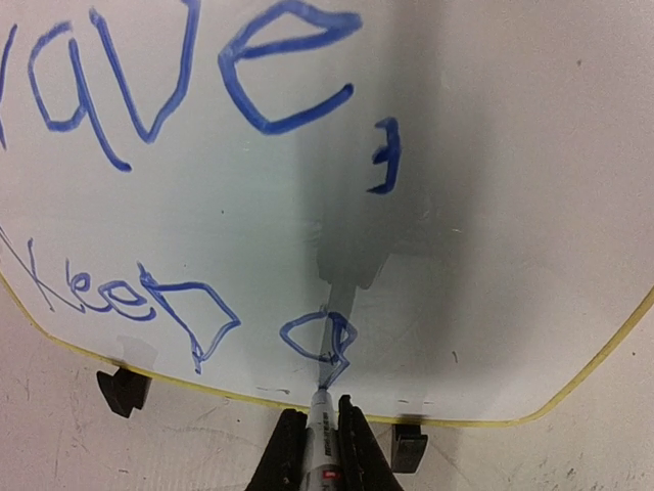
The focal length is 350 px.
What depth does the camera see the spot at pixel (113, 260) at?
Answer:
~10.9 centimeters
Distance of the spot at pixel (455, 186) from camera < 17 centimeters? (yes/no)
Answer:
yes
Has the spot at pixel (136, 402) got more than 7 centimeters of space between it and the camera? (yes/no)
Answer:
yes
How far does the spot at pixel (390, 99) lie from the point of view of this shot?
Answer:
~6.3 centimeters
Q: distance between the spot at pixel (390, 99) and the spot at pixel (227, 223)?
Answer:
~5.1 centimeters
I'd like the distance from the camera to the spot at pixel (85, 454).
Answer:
~16.5 centimeters
